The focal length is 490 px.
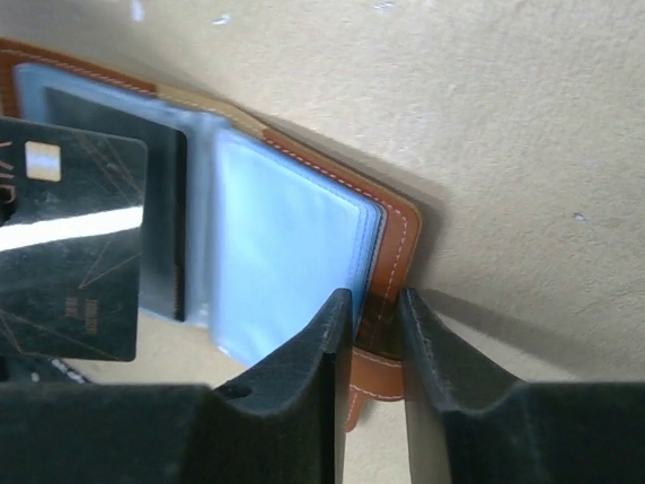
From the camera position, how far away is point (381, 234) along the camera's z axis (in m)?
0.14

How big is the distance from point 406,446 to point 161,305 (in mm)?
108

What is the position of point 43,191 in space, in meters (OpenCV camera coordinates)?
(-0.085, -0.016, 0.160)

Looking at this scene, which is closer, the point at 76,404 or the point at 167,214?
the point at 76,404

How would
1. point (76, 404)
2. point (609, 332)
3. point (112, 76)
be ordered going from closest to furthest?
point (76, 404)
point (609, 332)
point (112, 76)

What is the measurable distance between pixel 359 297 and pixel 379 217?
0.03 m

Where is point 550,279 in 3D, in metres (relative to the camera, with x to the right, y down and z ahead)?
(0.061, 0.010, 0.124)

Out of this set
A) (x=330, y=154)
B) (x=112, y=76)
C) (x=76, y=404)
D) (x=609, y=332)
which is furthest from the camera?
(x=112, y=76)

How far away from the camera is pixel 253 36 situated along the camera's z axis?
0.483 ft

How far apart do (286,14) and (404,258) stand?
0.08m

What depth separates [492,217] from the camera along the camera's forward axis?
0.13 m

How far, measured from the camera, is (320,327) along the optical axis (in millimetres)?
108

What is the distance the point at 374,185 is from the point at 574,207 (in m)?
0.05

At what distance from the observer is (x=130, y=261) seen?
172 mm

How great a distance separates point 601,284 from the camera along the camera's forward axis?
117 millimetres

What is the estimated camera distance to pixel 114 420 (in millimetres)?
34

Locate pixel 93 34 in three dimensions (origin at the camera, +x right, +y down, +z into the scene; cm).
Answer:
(-8.2, -7.5, 18.6)

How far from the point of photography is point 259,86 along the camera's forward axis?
0.503 feet

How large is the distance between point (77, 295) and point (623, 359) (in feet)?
0.56

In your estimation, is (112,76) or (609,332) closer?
(609,332)

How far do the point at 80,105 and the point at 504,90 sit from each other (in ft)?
0.45

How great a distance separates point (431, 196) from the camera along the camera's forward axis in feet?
0.44

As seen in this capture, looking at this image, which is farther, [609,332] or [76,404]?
[609,332]
